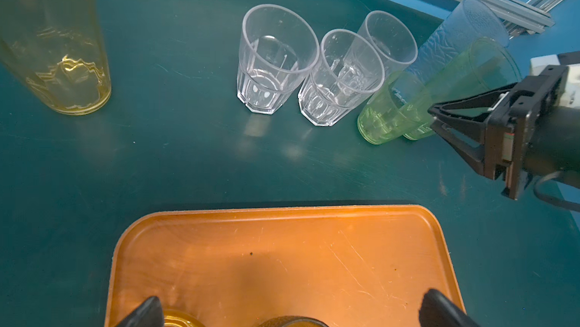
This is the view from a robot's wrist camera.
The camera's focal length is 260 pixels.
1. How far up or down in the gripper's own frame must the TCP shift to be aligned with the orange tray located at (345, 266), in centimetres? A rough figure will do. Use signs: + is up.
-14
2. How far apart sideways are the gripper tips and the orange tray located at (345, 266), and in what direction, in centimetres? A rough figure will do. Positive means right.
+6
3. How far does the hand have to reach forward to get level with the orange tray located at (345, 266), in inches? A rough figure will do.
6
